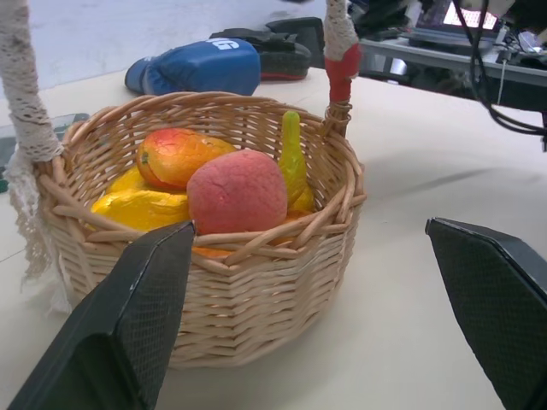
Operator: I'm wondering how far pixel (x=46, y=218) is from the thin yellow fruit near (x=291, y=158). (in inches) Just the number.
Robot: 6.1
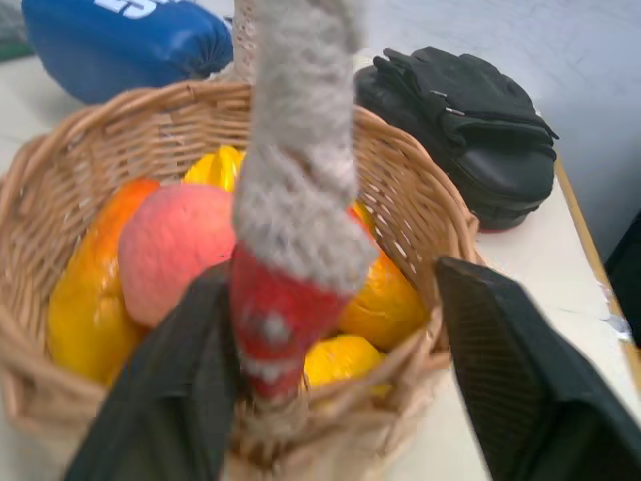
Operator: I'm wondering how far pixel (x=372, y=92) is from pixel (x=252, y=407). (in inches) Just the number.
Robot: 14.4
